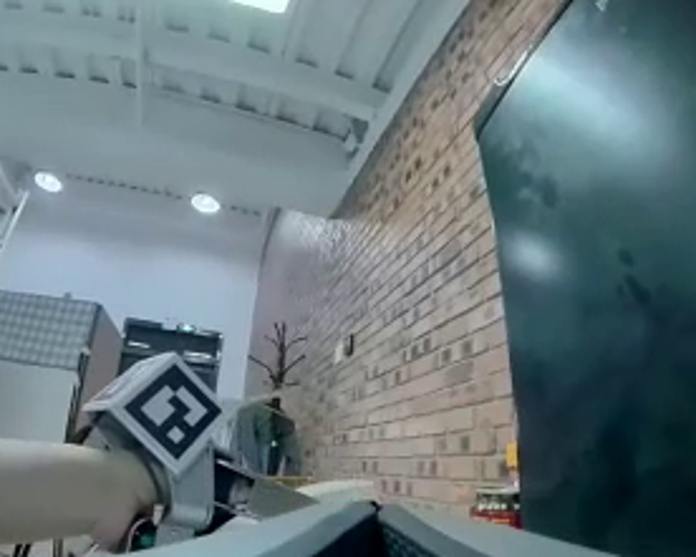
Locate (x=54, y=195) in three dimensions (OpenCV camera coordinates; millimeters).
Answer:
(-4782, -1428, 5511)

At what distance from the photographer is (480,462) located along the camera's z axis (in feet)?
2.558

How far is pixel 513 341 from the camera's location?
26.9cm

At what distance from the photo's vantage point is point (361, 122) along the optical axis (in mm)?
2302

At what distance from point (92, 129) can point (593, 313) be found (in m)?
2.652

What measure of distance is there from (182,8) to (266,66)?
545 millimetres

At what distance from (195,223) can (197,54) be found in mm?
4702

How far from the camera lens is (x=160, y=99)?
2208 mm

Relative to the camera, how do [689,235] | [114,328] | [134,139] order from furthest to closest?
[114,328] > [134,139] > [689,235]

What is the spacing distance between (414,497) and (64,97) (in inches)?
112.19

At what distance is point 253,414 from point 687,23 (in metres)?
2.284

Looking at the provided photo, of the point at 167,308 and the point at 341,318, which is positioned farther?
the point at 167,308

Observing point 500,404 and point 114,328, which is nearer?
point 500,404

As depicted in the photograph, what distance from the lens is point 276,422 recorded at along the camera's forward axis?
85.91 inches

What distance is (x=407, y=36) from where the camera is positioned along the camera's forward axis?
1.890 meters

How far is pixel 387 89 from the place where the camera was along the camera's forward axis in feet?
7.242

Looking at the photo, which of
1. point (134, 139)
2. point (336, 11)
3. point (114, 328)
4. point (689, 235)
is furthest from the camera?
point (114, 328)

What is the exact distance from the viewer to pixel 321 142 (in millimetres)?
2469

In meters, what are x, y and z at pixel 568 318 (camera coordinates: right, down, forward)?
(0.139, 0.024, 0.216)

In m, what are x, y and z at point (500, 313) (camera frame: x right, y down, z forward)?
(0.353, 0.079, 0.836)

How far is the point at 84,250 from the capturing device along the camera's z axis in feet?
17.957

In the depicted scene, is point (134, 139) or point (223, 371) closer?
point (134, 139)

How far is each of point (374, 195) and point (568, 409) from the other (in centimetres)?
172.9
